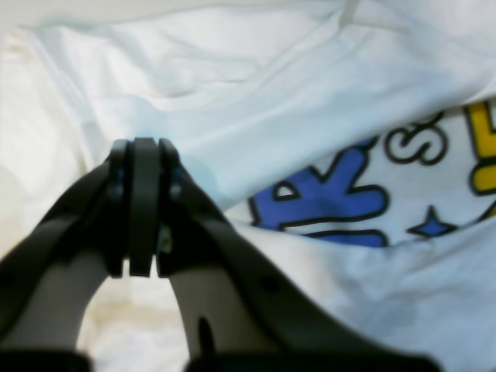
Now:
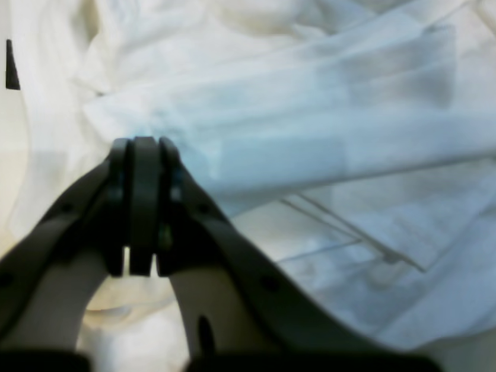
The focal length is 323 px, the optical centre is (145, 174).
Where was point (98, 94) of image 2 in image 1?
hidden
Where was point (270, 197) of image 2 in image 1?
hidden
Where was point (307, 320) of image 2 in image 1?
on the gripper
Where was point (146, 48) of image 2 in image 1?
hidden
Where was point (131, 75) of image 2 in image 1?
hidden
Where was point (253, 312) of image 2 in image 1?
on the gripper
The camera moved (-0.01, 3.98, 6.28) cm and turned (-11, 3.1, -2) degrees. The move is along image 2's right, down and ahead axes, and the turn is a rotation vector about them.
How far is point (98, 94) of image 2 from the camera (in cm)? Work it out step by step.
In image 1: hidden, so can't triangulate
Estimated depth ≈ 13.7 cm
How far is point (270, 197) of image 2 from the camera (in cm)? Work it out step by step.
In image 1: hidden, so can't triangulate
Estimated depth ≈ 15.1 cm
